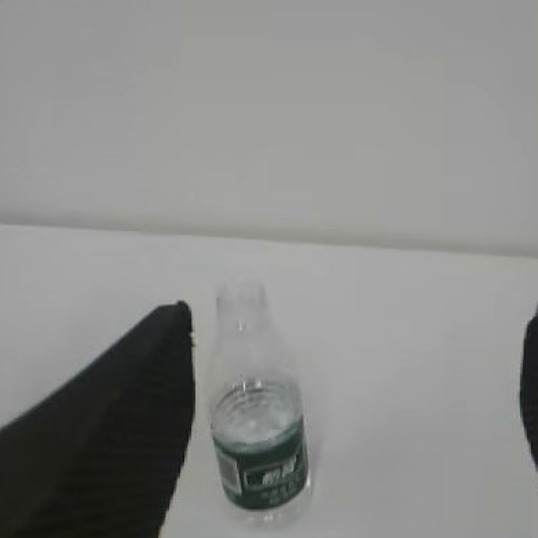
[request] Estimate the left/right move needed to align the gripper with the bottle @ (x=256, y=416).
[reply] Left 5.5cm.
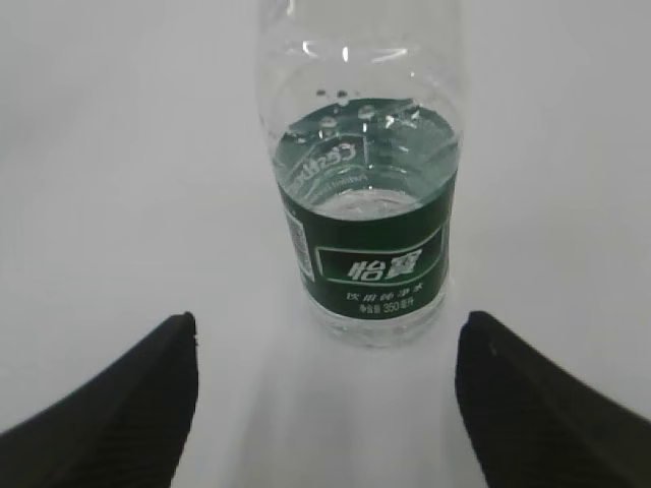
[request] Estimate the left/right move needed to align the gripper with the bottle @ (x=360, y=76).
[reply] Right 3.1cm.
